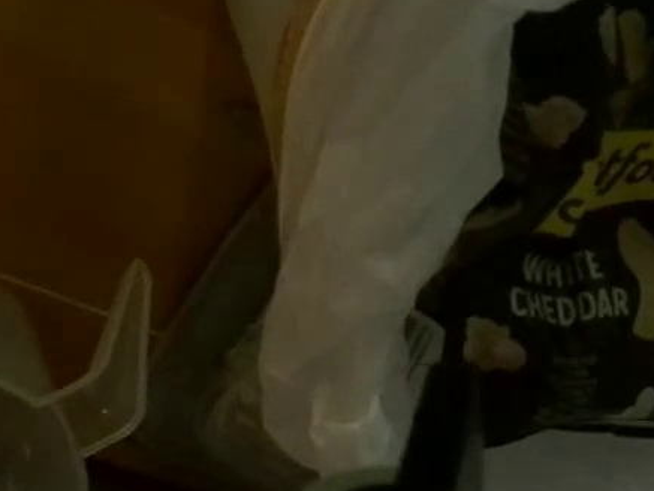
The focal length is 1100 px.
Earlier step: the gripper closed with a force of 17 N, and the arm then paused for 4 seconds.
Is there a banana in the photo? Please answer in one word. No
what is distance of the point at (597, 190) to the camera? It's about 337 millimeters away.
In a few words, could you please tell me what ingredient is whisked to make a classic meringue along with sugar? Egg whites
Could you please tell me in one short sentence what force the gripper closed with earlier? The gripper closed with a force of 17 N.
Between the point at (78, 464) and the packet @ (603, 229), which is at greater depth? It's the point at (78, 464).
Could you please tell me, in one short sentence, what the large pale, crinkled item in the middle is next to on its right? It is next to a black snack bag.
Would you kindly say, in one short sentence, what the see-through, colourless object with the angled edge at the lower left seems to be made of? It looks like it is made of clear plastic.
